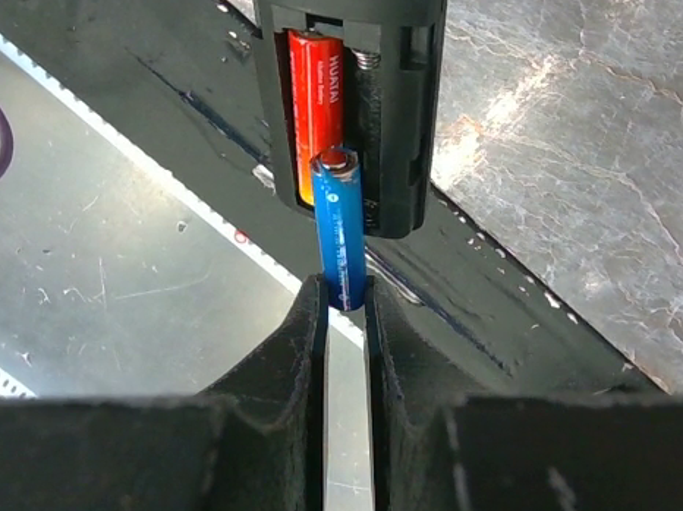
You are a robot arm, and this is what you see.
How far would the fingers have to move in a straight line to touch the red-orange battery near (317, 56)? Around 0.065 m.
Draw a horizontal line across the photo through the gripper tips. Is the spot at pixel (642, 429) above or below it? Below.
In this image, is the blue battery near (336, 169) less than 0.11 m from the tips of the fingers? Yes.
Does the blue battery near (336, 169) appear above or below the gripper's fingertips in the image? Above.
